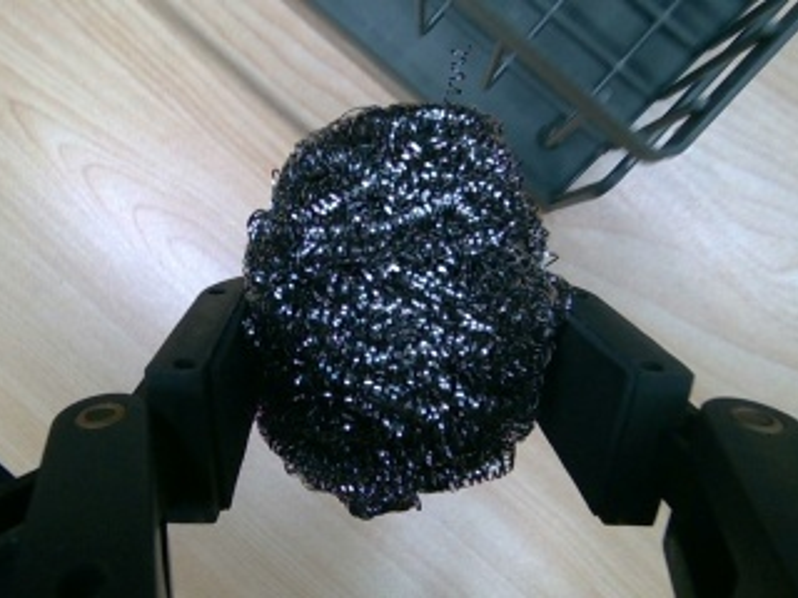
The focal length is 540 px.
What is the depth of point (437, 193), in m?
0.07
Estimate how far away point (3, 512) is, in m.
0.06
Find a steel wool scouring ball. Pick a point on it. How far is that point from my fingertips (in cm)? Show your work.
Where the fingertips would meet: at (391, 330), depth ≈ 11.2 cm
Steel wool scouring ball: at (405, 297), depth ≈ 6.9 cm
Forward = object depth - fingertip depth = 6.9 - 11.2 = -4.3 cm
Right of the fingertips ≈ -0.2 cm
Down from the fingertips ≈ -0.7 cm
Straight-line distance = √(forward² + right² + down²) = √((-4.3)² + (-0.2)² + (-0.7)²) = 4.4 cm
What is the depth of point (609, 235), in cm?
21.4
